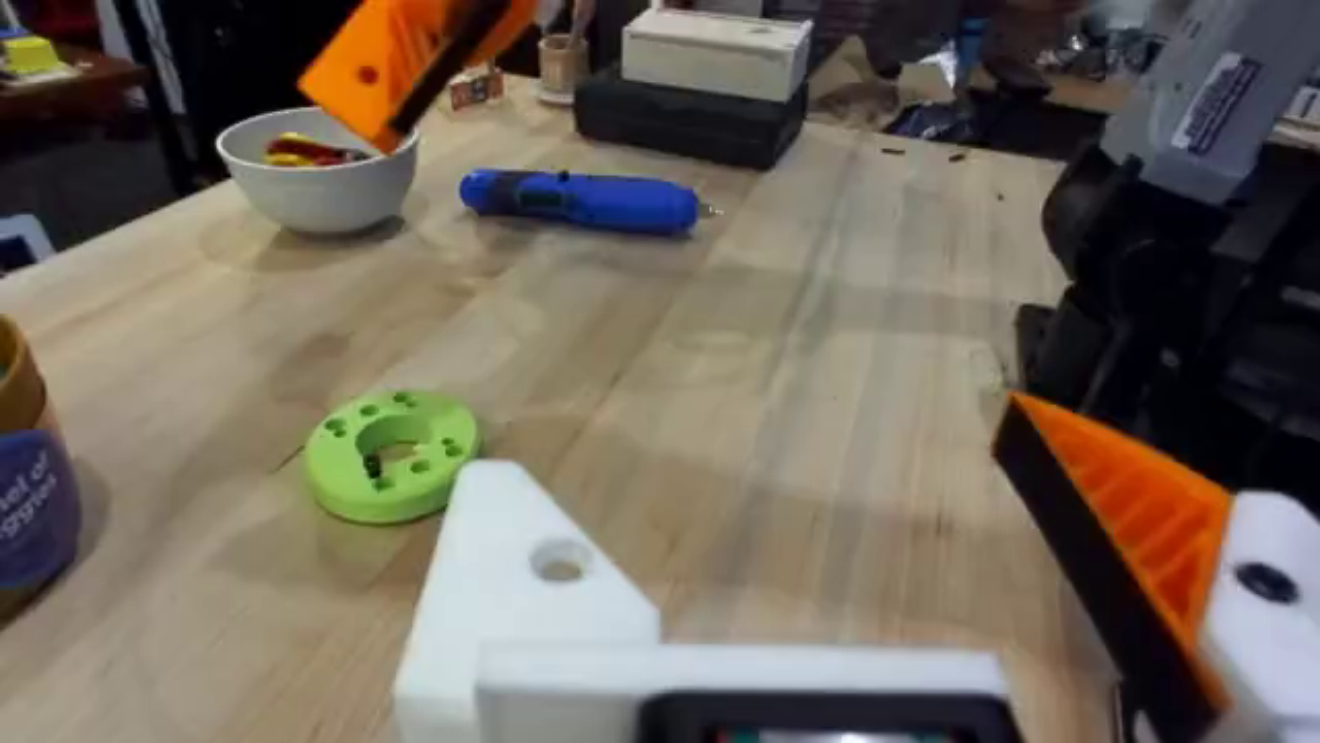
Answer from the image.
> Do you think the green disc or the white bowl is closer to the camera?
The green disc.
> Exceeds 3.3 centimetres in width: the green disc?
Yes.
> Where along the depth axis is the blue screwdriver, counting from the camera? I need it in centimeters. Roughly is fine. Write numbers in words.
Sixty-three centimetres.
